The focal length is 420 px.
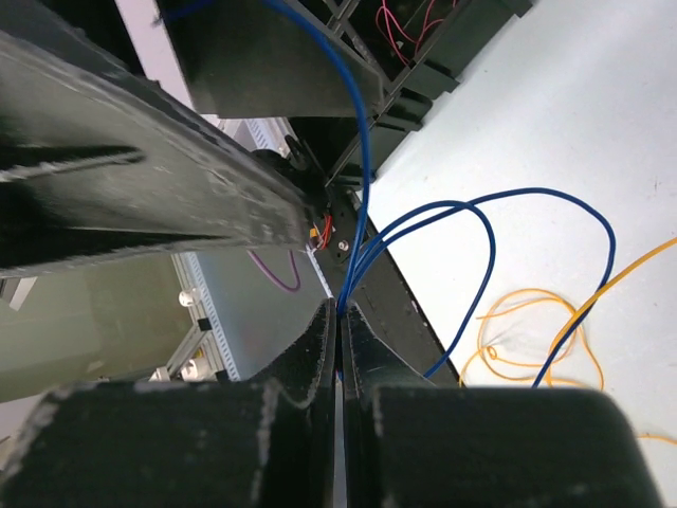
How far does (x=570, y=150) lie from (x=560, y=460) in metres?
0.394

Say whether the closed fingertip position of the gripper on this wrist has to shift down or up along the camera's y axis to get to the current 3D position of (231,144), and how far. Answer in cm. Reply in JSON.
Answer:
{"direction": "up", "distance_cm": 3.9}

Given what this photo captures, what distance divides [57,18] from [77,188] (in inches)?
1.33

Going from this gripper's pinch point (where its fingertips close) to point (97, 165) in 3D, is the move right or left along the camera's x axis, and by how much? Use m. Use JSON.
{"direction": "left", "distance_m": 0.049}

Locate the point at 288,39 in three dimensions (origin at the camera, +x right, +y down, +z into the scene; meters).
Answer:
(-0.018, -0.071, 0.134)

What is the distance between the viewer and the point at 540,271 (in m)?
0.388

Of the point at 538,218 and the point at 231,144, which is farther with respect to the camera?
the point at 538,218

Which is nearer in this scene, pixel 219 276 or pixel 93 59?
pixel 93 59

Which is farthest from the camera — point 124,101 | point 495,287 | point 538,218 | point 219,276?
point 219,276

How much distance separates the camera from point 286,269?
680 mm

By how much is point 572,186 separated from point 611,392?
7.10 inches

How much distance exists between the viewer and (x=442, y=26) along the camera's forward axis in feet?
1.159

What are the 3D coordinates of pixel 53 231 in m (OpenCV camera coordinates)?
(-0.073, -0.006, 0.103)

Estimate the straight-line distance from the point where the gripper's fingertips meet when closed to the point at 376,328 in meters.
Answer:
0.404

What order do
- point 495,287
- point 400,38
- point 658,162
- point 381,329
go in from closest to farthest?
1. point 658,162
2. point 495,287
3. point 400,38
4. point 381,329

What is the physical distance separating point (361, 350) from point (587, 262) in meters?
0.337

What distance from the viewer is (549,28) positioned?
1.203ft

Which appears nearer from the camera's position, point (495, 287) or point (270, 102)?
point (270, 102)

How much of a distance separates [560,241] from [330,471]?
1.188 feet

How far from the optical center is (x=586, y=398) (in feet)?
0.110

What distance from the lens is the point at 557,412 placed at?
0.033m

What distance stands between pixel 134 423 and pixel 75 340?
2071mm

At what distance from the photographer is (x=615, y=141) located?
0.336 metres

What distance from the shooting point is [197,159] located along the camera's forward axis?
0.080m

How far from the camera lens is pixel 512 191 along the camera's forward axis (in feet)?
1.301

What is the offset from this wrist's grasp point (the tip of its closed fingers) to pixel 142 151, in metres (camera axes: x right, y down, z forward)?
(-0.038, -0.037, -0.069)

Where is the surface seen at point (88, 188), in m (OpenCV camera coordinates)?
(-0.057, -0.015, 0.091)
